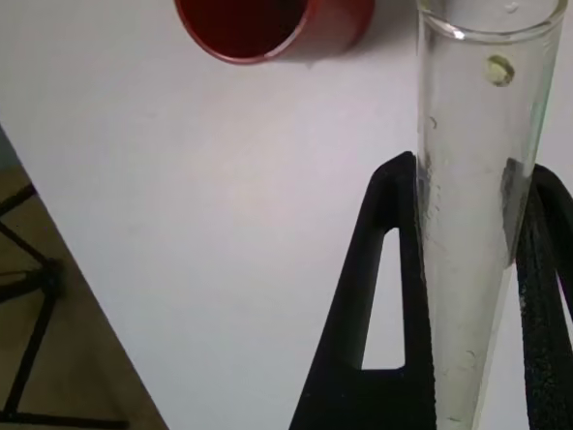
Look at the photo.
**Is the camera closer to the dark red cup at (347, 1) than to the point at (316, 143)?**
Yep.

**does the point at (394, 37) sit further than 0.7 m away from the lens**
Nope.

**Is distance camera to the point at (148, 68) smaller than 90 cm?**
Yep.

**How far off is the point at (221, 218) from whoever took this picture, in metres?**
Its depth is about 0.455 m.

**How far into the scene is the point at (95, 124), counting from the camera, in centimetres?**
I'd say 49.2 cm.

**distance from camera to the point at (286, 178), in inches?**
It's roughly 16.7 in from the lens.

